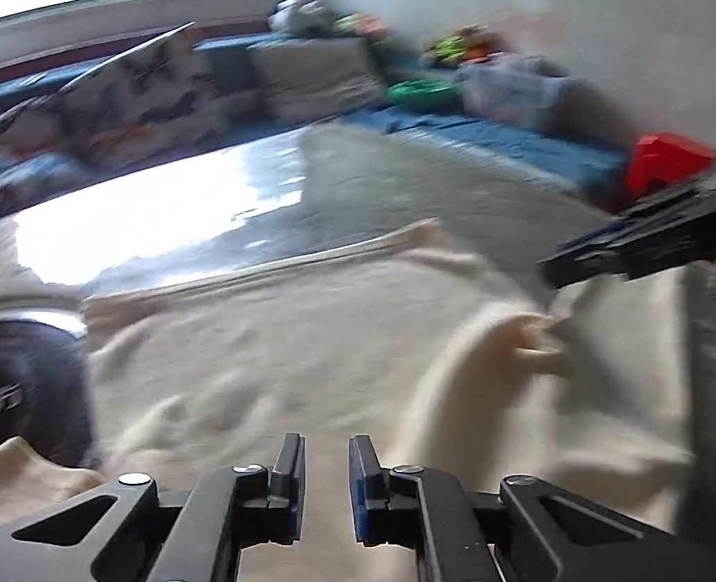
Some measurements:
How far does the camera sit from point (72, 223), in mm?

Close to 481 millimeters.

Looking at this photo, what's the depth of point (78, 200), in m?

It's 0.537 meters away.

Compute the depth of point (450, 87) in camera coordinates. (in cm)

Close to 218.4 centimeters.

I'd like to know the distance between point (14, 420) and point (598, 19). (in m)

Approximately 2.298 meters.

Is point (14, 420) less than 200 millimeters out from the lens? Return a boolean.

False

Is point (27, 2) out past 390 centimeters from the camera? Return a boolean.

False

